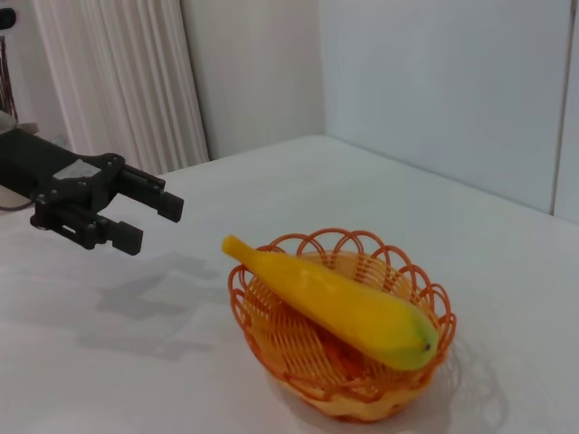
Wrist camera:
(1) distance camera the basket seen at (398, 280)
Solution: 14.7 inches.
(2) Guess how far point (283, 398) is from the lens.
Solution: 13.0 inches.
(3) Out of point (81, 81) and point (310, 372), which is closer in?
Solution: Point (310, 372).
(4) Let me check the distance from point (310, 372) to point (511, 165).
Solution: 12.6 inches.
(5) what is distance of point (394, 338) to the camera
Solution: 10.9 inches.
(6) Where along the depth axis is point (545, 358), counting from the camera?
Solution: 13.2 inches.
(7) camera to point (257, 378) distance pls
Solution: 13.7 inches.
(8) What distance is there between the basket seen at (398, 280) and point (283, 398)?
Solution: 4.4 inches.
